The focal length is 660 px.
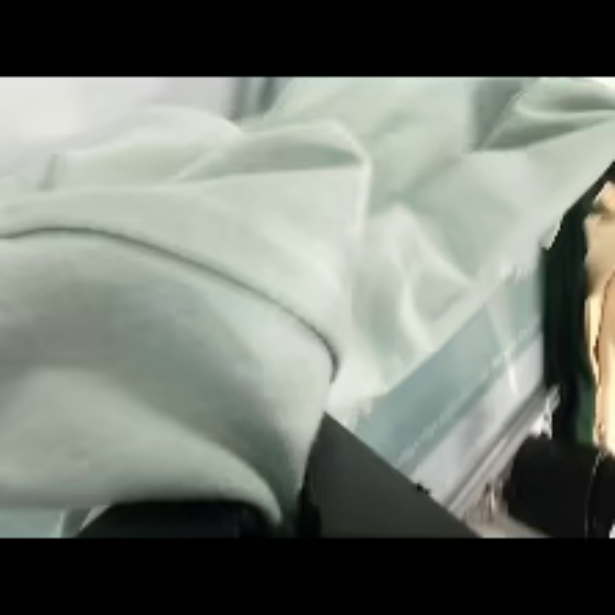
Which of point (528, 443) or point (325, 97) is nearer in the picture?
point (325, 97)

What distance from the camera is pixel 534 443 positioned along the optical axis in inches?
24.58

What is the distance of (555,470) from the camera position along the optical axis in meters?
0.583

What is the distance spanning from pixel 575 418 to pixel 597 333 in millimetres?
98

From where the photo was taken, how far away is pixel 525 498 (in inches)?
22.87

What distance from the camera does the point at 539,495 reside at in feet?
1.885

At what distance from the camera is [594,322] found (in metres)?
0.682

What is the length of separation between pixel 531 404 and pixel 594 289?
0.438ft

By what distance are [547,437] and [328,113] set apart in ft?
1.405

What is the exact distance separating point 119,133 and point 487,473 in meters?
0.454

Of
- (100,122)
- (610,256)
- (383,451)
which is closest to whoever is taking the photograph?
(100,122)

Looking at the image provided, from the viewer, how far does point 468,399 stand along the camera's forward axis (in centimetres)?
56.2

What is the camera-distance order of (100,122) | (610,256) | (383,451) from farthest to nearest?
(610,256) → (383,451) → (100,122)

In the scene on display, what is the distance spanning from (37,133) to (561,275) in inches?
22.40

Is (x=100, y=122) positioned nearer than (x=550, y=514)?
Yes

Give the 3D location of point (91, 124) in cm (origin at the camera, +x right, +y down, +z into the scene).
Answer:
(-7.6, -7.6, 25.8)

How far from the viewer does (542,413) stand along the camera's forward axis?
665 millimetres

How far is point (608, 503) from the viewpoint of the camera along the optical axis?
1.769 ft

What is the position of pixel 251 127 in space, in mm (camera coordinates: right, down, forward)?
(-17, -93, 323)

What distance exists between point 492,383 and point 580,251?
176 millimetres

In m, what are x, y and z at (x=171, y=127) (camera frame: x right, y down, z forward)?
(-0.050, -0.083, 0.285)

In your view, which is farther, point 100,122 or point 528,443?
point 528,443

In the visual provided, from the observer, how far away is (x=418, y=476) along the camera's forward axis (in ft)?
1.662
